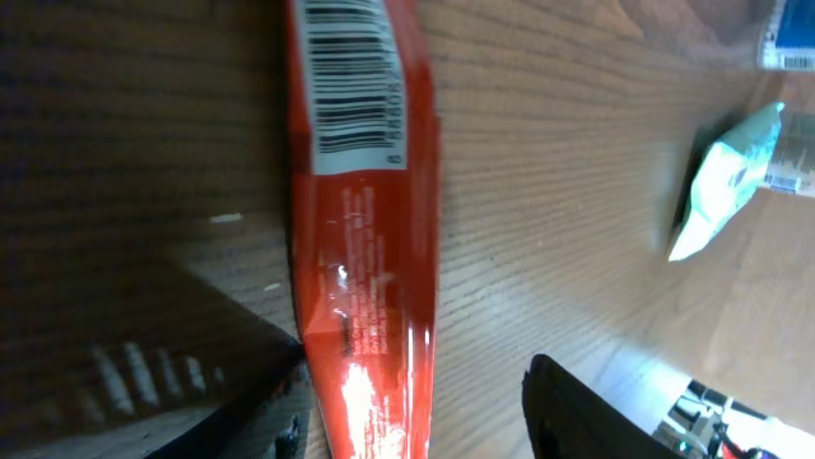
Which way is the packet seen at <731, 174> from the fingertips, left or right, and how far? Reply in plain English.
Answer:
Best guess: 7.9in right.
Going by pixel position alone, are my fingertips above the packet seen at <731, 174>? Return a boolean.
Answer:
False.
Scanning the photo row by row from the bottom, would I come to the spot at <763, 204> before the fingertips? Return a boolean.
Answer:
False.
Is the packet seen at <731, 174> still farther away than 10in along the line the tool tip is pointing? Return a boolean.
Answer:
False
